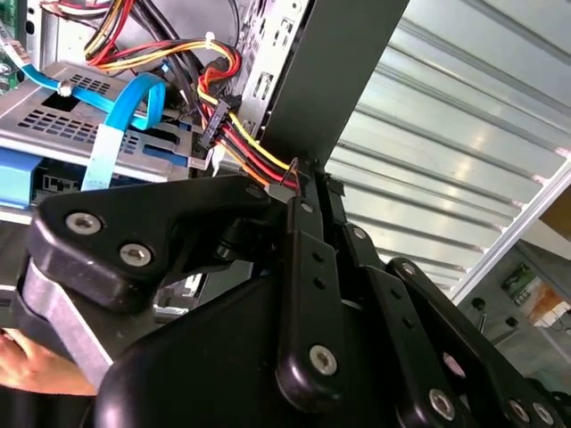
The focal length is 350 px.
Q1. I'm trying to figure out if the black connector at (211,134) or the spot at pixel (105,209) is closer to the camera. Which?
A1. The spot at pixel (105,209)

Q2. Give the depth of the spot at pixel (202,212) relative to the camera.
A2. 9.4 cm

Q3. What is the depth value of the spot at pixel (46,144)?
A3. 17.3 cm

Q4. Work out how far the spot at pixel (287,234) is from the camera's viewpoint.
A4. 10.0 cm

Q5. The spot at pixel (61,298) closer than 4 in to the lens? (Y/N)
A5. Y

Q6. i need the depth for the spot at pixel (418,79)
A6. 34.0 cm

